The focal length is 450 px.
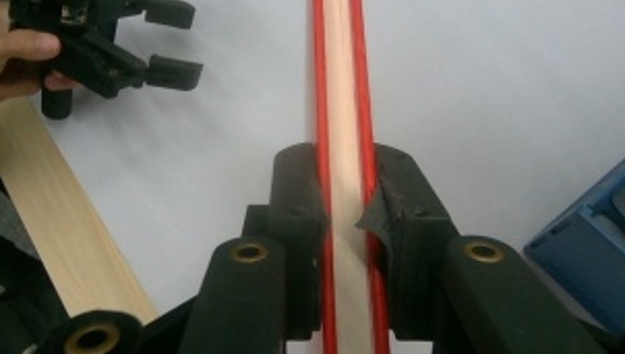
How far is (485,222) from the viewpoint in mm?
321

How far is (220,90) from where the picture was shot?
1.271 feet

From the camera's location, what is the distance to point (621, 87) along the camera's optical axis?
343 millimetres

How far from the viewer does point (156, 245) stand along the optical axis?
0.345 metres

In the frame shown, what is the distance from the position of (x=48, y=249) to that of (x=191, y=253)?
14.0 centimetres

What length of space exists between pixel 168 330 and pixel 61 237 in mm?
374

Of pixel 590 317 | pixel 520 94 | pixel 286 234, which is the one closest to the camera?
pixel 286 234

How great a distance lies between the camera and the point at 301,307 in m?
0.079

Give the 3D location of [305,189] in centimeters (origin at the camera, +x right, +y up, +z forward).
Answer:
(-0.1, -0.2, 8.7)

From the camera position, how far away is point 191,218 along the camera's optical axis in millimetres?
350

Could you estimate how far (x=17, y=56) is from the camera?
0.292m

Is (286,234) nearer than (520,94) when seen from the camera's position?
Yes

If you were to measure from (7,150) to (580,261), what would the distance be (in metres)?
0.476

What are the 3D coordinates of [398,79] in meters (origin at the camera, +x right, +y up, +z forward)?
(0.070, 0.080, 0.369)

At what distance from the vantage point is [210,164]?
364mm

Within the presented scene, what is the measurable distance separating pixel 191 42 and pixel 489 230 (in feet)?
0.985

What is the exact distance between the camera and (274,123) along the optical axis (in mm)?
370

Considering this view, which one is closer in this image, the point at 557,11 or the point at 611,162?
the point at 611,162

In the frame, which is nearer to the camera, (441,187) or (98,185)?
(441,187)

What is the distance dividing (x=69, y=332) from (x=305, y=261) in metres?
0.037

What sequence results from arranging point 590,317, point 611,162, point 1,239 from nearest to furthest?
point 590,317 < point 611,162 < point 1,239

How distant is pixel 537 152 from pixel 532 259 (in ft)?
0.262

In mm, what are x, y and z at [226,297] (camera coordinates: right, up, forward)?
(-12, -16, 61)
